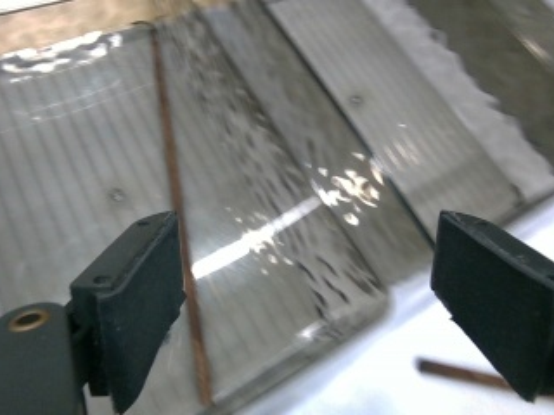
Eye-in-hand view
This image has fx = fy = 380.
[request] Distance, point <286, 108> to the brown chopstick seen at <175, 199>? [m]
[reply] 0.106 m.
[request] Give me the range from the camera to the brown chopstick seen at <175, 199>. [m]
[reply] 0.231 m.
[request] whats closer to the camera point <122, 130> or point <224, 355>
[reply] Point <224, 355>.
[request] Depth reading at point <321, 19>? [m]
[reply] 0.320 m.
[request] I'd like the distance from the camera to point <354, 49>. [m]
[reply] 0.313 m.
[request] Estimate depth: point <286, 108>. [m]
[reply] 0.274 m.
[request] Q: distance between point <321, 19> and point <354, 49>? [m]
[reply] 0.040 m.
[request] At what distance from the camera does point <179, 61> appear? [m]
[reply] 0.274 m.
